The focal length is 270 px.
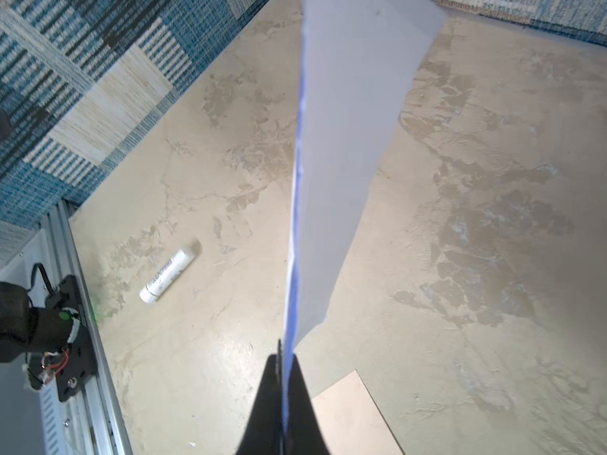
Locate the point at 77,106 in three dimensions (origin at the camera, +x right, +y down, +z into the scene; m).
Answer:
(-0.465, -0.233, 0.502)

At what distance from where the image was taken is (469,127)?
0.334 metres

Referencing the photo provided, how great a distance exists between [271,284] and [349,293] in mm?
99

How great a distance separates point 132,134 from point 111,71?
5.19 inches

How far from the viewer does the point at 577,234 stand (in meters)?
0.269

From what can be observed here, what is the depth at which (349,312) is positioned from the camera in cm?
30.6

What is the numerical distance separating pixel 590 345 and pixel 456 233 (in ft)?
0.410

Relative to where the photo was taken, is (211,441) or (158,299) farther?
(158,299)

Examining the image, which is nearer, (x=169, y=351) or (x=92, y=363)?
(x=169, y=351)

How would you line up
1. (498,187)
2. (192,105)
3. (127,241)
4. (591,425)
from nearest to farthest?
(591,425), (498,187), (127,241), (192,105)

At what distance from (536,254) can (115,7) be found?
0.723 meters

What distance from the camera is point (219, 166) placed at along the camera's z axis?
447mm

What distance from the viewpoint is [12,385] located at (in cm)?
43.1

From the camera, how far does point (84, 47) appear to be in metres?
0.460

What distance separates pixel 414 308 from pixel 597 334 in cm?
13.5

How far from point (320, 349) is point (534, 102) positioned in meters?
0.355

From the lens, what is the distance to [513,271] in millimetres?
273

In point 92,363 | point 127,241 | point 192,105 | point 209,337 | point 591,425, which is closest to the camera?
point 591,425

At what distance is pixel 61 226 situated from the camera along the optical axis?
1.781 feet

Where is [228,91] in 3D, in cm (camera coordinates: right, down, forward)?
(-15.0, -25.2, 50.9)

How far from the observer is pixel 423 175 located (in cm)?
33.2

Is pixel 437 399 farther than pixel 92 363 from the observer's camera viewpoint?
No

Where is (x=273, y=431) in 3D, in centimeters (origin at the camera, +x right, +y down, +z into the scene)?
(-0.7, 4.4, 6.2)
